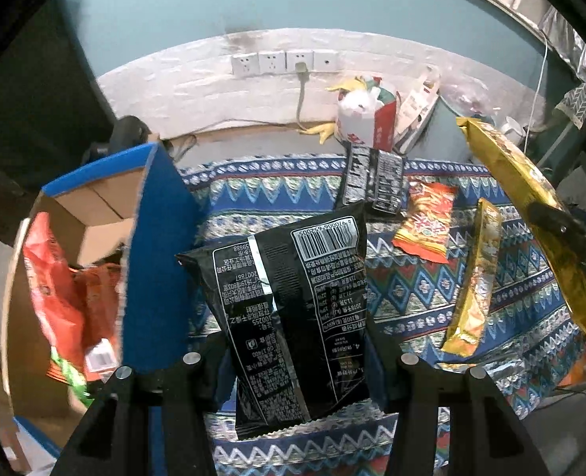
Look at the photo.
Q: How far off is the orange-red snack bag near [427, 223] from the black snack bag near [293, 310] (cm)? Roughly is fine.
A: 22 centimeters
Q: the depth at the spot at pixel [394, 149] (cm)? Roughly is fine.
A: 81 centimeters
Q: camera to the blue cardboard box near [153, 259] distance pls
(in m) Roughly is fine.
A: 0.17 meters
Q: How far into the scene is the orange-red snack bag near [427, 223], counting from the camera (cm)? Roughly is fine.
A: 25 centimeters
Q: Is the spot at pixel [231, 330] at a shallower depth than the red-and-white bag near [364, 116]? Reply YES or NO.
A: YES
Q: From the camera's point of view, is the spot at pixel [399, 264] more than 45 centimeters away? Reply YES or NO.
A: NO
